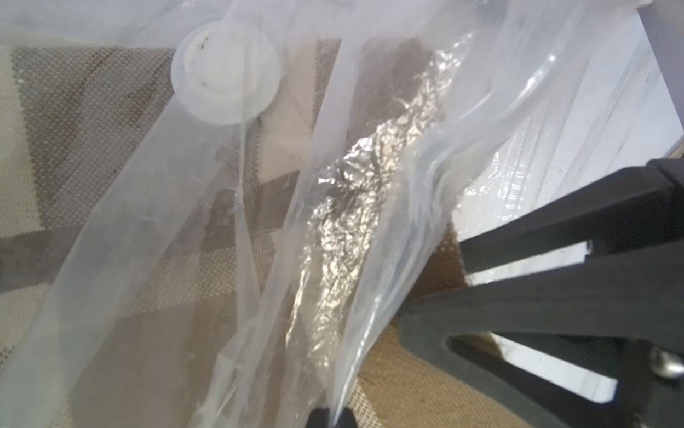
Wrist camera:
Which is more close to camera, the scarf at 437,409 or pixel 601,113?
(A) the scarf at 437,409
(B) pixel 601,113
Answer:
(A)
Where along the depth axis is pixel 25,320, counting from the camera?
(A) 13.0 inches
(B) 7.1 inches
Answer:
(B)
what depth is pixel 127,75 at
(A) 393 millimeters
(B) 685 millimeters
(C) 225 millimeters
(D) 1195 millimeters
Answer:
(C)
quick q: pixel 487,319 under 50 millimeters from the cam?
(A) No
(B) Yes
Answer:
(A)
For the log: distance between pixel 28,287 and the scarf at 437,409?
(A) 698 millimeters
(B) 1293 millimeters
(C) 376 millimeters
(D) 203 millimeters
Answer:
(D)
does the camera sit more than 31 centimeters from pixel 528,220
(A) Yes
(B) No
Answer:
(B)
